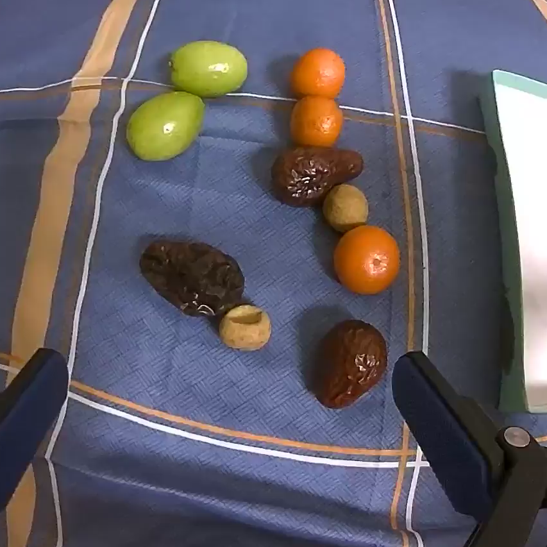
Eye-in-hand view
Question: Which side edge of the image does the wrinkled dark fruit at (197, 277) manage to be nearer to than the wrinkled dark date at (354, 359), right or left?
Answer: left

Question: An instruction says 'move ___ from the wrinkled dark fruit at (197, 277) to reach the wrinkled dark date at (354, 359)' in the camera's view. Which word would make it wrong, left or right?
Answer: left

